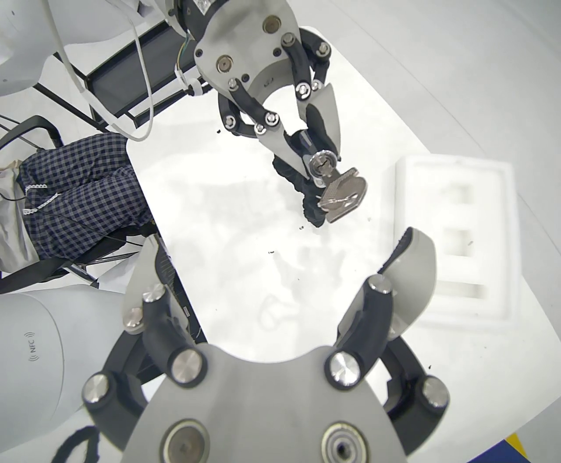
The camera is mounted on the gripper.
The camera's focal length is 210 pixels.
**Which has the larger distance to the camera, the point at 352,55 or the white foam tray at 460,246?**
The point at 352,55

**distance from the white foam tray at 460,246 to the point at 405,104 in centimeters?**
About 106.3 centimeters

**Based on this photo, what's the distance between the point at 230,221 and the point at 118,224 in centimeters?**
About 45.5 centimeters

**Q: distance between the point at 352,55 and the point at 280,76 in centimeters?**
About 144.8 centimeters

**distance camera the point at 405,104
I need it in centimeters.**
About 107.7 centimeters

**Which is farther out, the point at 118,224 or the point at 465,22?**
The point at 465,22

